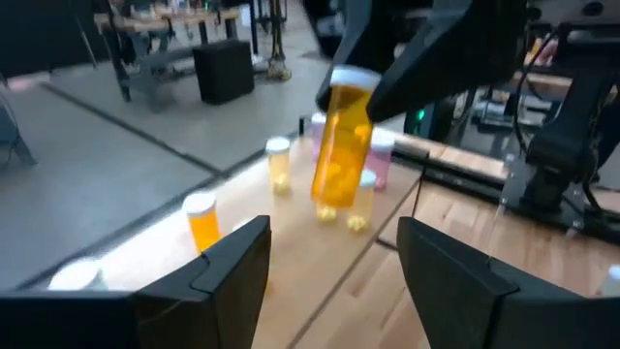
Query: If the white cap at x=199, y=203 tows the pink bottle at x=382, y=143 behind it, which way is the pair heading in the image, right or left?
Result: left
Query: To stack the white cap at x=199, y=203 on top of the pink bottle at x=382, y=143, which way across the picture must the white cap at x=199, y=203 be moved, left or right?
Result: right
